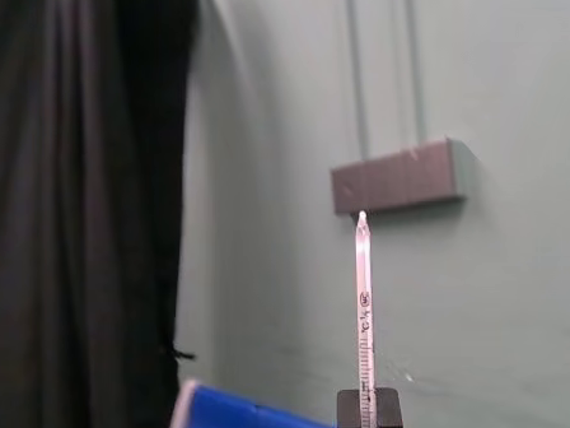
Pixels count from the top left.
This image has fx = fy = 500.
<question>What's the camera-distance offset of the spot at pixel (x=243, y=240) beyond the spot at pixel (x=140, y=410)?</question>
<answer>11.3 in</answer>
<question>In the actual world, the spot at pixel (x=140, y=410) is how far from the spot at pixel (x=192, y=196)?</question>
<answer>25.0 in</answer>
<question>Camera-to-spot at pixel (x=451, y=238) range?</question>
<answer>30.1 in</answer>
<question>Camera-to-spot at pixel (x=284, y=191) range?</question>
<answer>43.6 in</answer>
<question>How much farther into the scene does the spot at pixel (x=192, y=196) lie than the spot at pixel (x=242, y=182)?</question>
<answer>7.7 in</answer>
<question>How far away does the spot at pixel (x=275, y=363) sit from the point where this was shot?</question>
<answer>44.9 in</answer>
